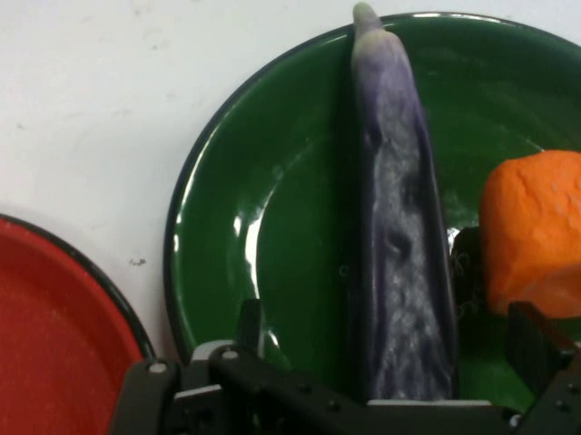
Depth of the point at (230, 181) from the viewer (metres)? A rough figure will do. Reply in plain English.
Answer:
The point at (230, 181) sits 0.25 m from the camera.
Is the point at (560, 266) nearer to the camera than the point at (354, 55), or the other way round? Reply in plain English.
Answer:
Comparing how far the point at (354, 55) and the point at (560, 266) are from the camera, the nearer is the point at (560, 266).
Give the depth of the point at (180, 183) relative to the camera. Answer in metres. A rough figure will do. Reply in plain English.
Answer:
In this image, the depth of the point at (180, 183) is roughly 0.23 m.
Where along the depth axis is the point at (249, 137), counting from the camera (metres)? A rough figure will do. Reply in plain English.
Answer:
The camera sees the point at (249, 137) at a depth of 0.25 m.
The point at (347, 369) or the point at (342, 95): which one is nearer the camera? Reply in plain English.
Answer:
Comparing the point at (347, 369) with the point at (342, 95), the nearer to the camera is the point at (347, 369).
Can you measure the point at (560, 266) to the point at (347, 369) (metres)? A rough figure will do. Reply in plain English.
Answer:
The point at (347, 369) lies at a distance from the point at (560, 266) of about 0.09 m.
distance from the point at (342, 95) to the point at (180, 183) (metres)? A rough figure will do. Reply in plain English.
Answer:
Taking depth into account, the point at (342, 95) and the point at (180, 183) are 0.09 m apart.
